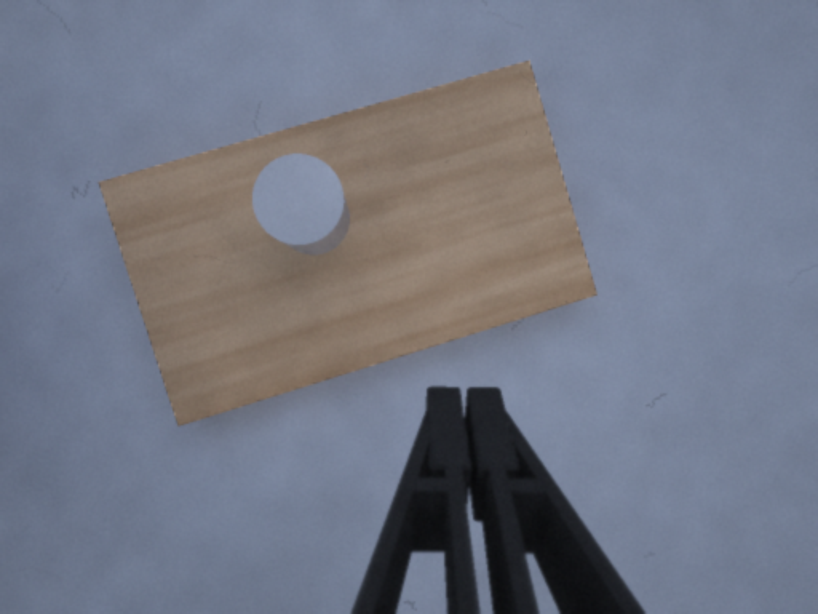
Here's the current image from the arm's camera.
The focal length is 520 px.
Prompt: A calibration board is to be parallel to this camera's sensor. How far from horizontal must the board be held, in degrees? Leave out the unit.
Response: 4

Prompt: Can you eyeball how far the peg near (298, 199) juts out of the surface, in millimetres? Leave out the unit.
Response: 29

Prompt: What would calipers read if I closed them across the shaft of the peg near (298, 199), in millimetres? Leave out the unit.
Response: 20

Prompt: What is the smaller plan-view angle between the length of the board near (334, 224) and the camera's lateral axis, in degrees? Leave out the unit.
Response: 17

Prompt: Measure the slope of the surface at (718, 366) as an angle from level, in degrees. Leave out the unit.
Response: 0

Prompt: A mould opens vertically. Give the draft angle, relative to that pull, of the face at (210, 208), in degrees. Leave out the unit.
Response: 90

